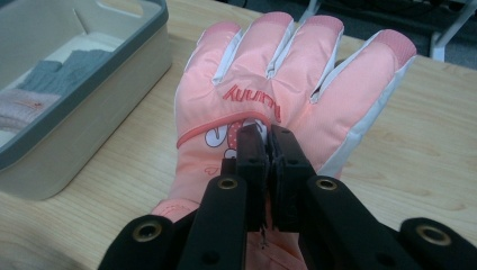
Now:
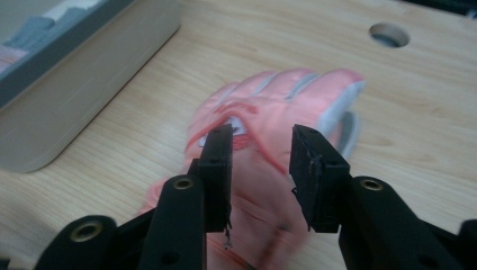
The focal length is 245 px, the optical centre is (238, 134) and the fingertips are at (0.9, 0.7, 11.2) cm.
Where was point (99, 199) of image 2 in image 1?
[105, 221]
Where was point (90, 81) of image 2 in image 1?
[97, 119]
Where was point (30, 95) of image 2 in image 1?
[52, 136]
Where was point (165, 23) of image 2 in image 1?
[160, 63]
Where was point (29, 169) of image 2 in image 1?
[44, 196]
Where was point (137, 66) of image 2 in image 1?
[135, 103]
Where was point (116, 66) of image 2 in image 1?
[118, 105]
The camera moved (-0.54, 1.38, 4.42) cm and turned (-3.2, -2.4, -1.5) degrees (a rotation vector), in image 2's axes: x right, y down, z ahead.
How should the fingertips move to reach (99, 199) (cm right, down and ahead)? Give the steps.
In image 1: (105, 221)
Lens distortion: small
Corrected for the turn = (105, 221) rotated by (3.2, 2.4, 1.5) degrees = (118, 201)
Shift in x = 118 - 99 = 19 px
Pixels from centre = 118 - 238 = -120 px
Depth = (focal length · move right - pixels from centre · move ahead) / shift = (245 · (-0.54) - (-120) · 4.42) / 19 = (-132.3 - (-530.4)) / 19 = 398.1 / 19 = 21.0 cm
Right of the camera = (x - centre x) · depth / focal length = (99 - 238) · 21.0 / 245 = -11.9 cm
Down from the camera = (y - centre y) · depth / focal length = (199 - 134) · 21.0 / 245 = 5.6 cm
Offset = (right, down, depth) - fingertips = (-11.9, 5.6, 21.0) - (0.9, 0.7, 11.2) = (-12.8, 4.9, 9.8) cm
Between the fingers? no
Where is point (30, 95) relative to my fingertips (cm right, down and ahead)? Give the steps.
In image 1: (52, 136)
Lens distortion: small
Corrected for the turn = (52, 136) rotated by (3.2, 2.4, 1.5) degrees = (68, 118)
Shift in x = 68 - 30 = 38 px
Pixels from centre = 68 - 238 = -170 px
Depth = (focal length · move right - pixels from centre · move ahead) / shift = (245 · (-0.54) - (-170) · 4.42) / 38 = (-132.3 - (-751.4)) / 38 = 619.1 / 38 = 16.3 cm
Right of the camera = (x - centre x) · depth / focal length = (30 - 238) · 16.3 / 245 = -13.8 cm
Down from the camera = (y - centre y) · depth / focal length = (95 - 134) · 16.3 / 245 = -2.6 cm
Offset = (right, down, depth) - fingertips = (-13.8, -2.6, 16.3) - (0.9, 0.7, 11.2) = (-14.7, -3.3, 5.1) cm
Between the fingers? no
